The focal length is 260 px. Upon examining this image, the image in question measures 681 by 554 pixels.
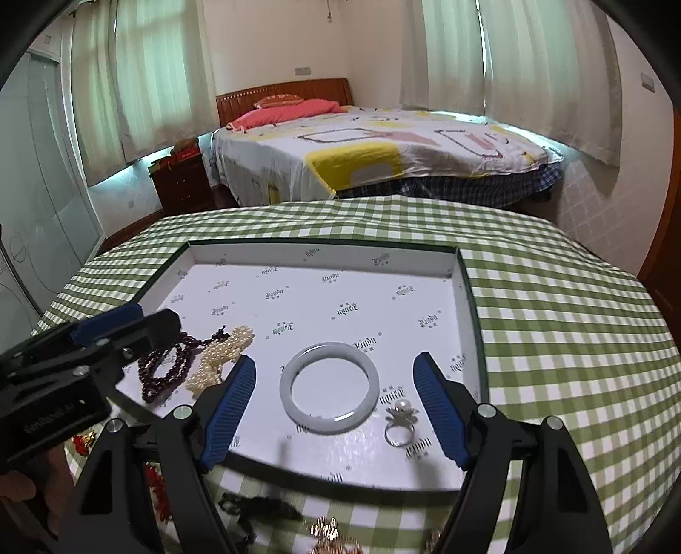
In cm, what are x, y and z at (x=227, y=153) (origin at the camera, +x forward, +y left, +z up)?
(123.2, 59.6, 78.4)

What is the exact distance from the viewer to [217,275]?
0.297 m

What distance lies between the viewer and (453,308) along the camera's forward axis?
0.220 metres

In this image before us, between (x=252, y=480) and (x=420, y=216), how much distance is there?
1.343 ft

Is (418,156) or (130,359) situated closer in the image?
(130,359)

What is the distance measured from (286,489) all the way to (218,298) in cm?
20.5

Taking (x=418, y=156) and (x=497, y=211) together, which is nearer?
(x=497, y=211)

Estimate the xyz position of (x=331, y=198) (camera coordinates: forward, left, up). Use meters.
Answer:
(0.472, 0.002, 0.178)

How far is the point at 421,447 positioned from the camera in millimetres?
138

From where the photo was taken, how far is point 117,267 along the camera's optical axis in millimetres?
373

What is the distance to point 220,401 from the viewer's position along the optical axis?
7.9 cm

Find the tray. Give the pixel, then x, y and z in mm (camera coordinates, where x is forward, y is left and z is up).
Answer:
(324, 256), at (275, 9, 39)

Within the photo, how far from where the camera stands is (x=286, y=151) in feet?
1.710

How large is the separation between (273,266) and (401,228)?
168 mm

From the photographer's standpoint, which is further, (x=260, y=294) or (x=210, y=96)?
(x=210, y=96)

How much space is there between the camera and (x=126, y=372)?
0.195m

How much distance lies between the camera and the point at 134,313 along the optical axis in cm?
14.8

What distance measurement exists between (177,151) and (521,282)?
233.7cm

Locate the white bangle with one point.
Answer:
[330,388]
